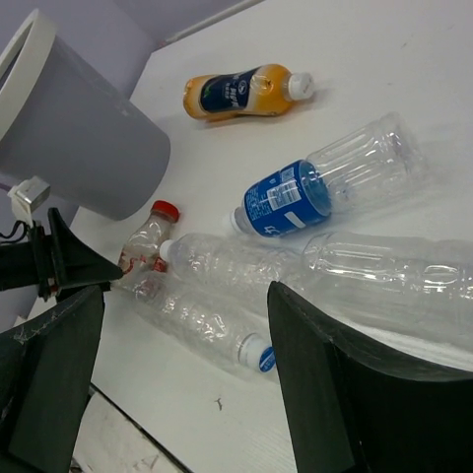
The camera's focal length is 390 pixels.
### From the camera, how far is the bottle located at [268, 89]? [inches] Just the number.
19.0

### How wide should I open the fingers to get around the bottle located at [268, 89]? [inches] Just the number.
2.1

